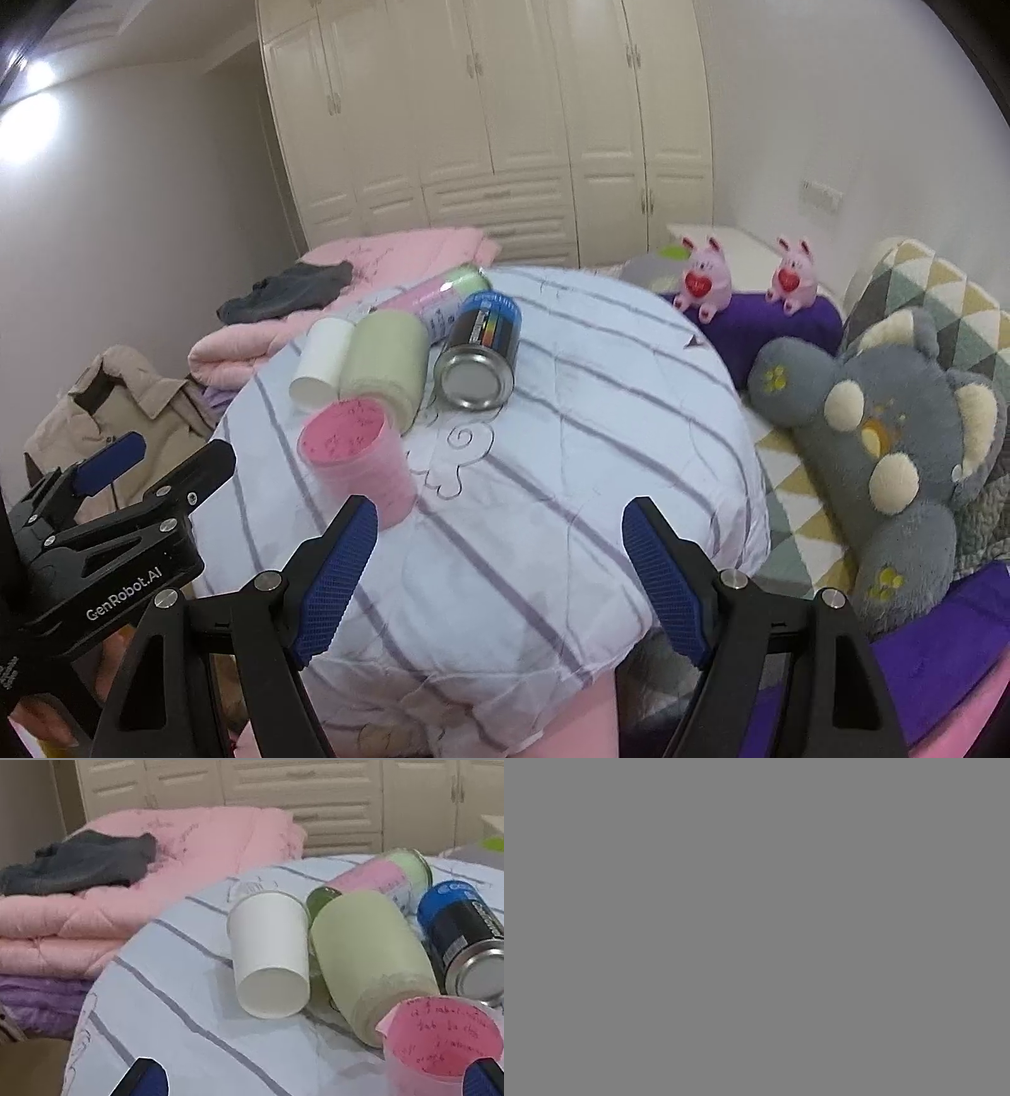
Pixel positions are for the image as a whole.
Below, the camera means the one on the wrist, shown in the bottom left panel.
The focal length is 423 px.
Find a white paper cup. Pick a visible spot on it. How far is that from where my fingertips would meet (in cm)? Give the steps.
Where the fingertips would meet: pixel (312, 1058), depth ≈ 13.1 cm
White paper cup: pixel (267, 953), depth ≈ 29.7 cm
Ahead = object depth − fingertip depth = 29.7 − 13.1 = 16.6 cm
Right of the fingertips ≈ -3.2 cm
Down from the fingertips ≈ -3.1 cm
Distance = √(ahead² + right² + down²) = √(16.6² + (-3.2)² + (-3.1)²) = 17.2 cm
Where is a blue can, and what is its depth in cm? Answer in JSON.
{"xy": [472, 936], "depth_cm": 28.9}
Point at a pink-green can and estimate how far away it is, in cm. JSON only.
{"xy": [376, 874], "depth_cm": 38.5}
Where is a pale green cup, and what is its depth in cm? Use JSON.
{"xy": [373, 963], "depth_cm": 26.7}
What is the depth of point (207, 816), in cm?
146.5
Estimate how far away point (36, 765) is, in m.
2.75
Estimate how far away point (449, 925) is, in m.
0.32
